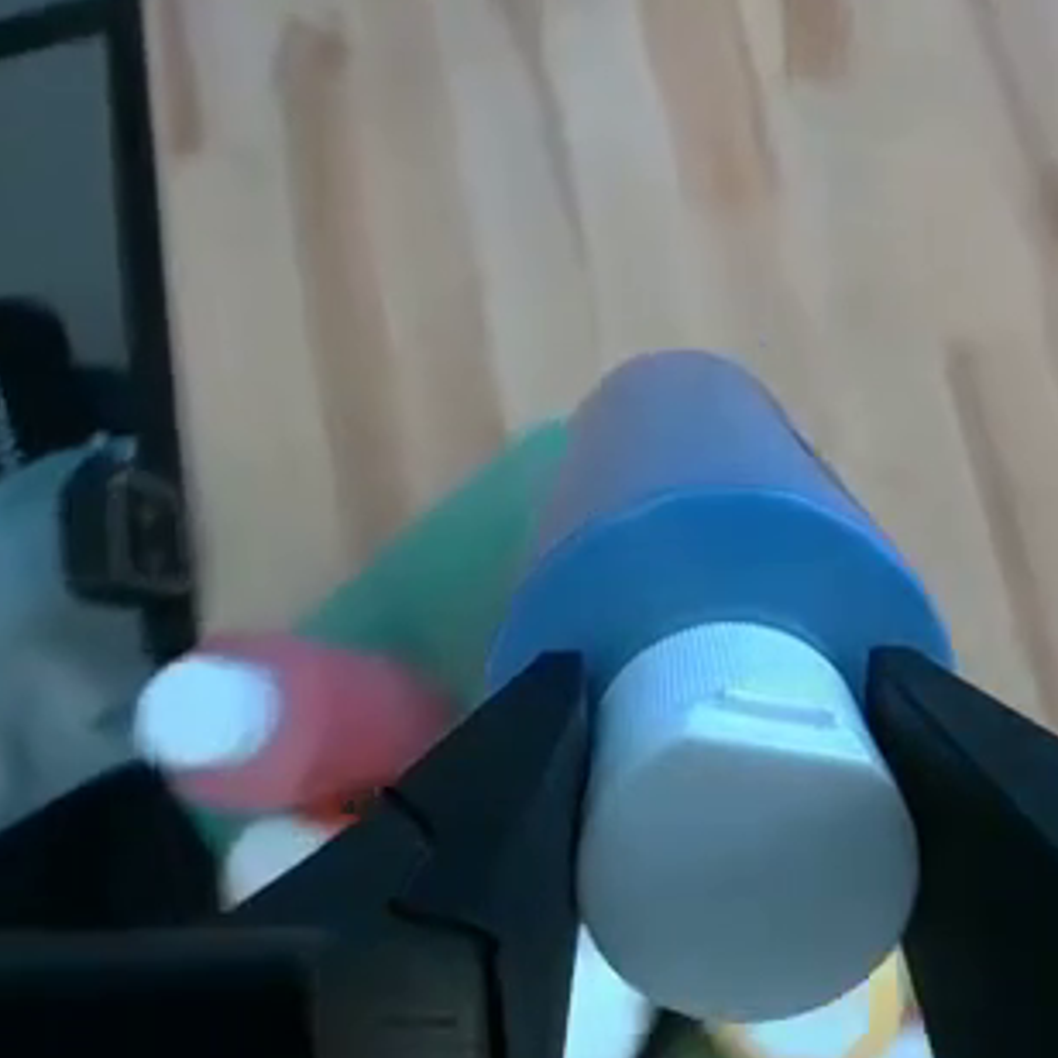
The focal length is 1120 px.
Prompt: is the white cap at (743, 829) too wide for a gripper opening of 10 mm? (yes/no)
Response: Yes

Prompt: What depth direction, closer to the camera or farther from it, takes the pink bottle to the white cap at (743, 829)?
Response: Closer

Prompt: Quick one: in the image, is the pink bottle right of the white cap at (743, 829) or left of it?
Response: Left

